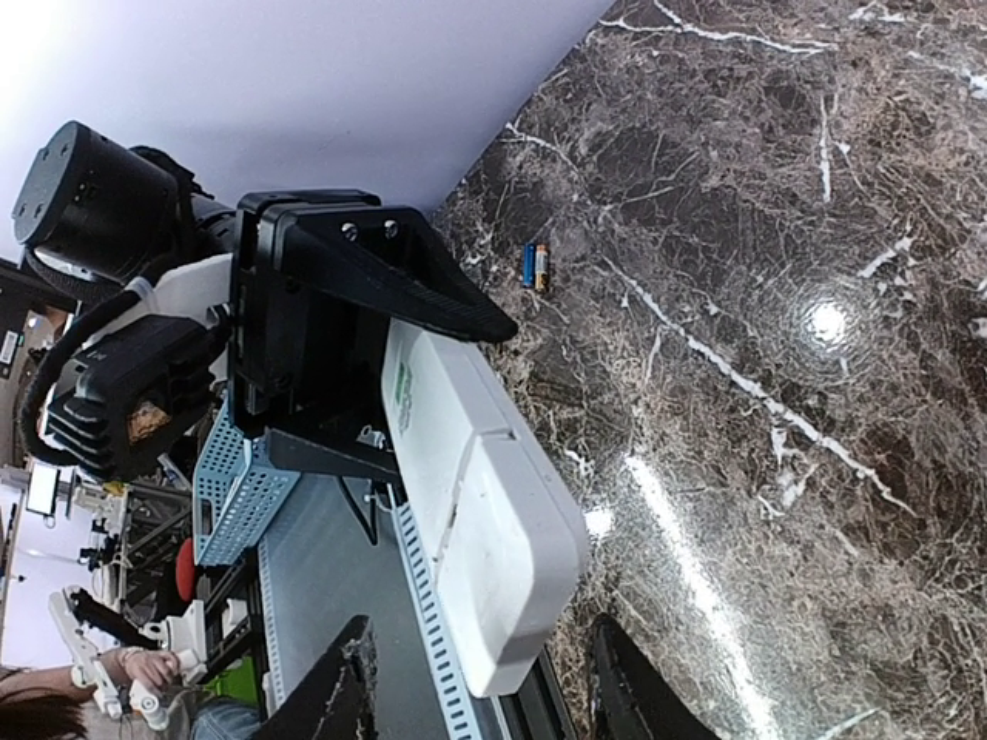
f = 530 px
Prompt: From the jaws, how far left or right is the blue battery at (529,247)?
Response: 42mm to the right

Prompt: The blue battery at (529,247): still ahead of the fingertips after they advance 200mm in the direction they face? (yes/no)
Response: yes

